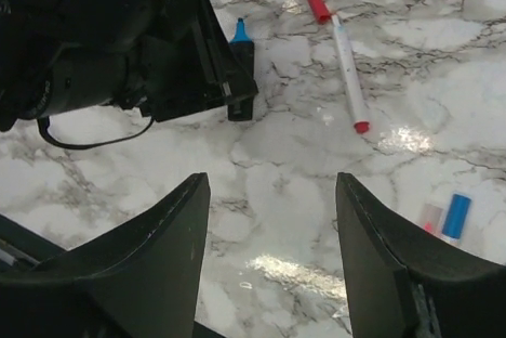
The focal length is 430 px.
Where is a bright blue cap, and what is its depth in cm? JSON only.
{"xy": [453, 225], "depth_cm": 29.6}
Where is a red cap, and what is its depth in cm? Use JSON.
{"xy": [319, 7], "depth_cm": 37.4}
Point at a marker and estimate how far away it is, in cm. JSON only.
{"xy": [353, 85], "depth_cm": 34.8}
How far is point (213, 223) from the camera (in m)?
0.393
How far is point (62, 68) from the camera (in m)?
0.209
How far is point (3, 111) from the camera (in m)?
0.216
